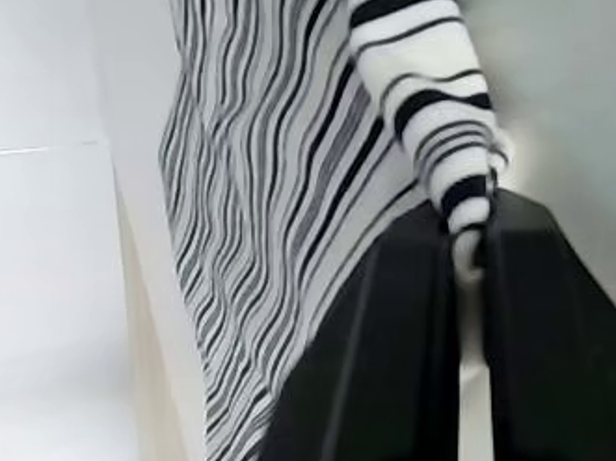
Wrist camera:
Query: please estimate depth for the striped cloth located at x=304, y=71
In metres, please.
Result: Close to 0.141 m.
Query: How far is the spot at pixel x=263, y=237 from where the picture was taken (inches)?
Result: The depth is 7.5 in.
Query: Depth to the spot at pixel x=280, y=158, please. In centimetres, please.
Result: I'd estimate 16.5 cm.
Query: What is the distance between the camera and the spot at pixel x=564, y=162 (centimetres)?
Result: It's roughly 8.2 cm from the lens.
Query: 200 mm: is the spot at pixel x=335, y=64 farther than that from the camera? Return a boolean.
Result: False
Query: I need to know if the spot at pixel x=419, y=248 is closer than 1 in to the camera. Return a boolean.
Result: False
